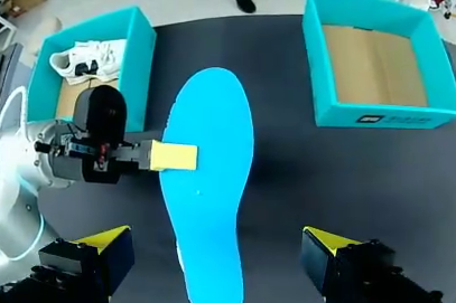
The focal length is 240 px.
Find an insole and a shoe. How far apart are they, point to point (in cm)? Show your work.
Insole: pixel (208, 119), depth ≈ 21.4 cm
Shoe: pixel (247, 5), depth ≈ 140.6 cm
Offset across the image ≈ 96.5 cm
Depth offset = 140.6 - 21.4 = 119.2 cm
Distance = √(offset across the image² + depth offset²) = √(96.5² + 119.2²) = 153.4 cm
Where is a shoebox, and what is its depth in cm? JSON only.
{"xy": [381, 68], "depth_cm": 49.3}
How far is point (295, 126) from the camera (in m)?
0.515
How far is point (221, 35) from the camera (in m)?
0.586
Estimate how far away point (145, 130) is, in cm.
57.4
